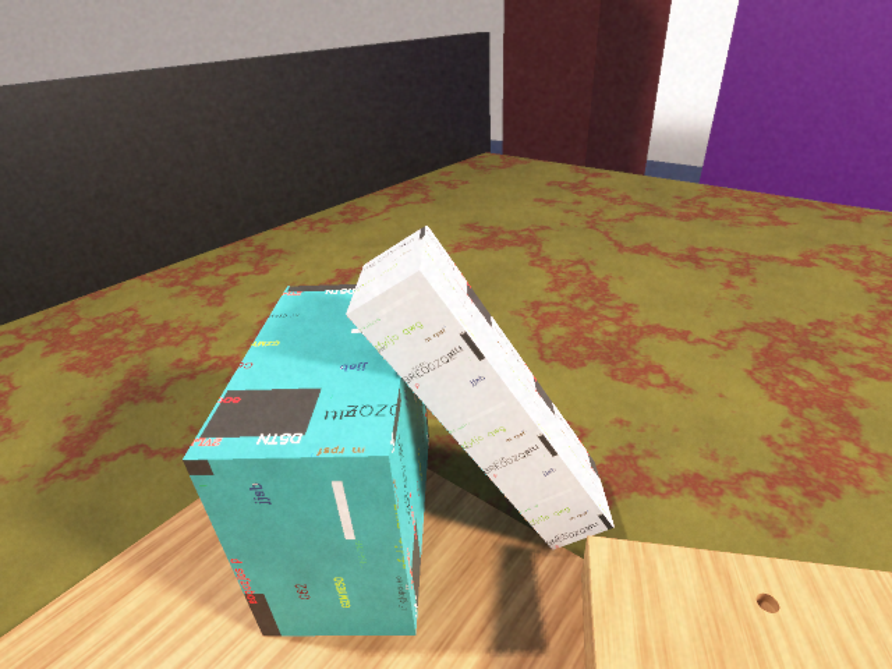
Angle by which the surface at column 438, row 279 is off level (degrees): 60 degrees
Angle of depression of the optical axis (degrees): 33 degrees
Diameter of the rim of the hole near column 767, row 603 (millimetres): 8 mm
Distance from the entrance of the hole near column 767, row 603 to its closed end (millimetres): 5 mm
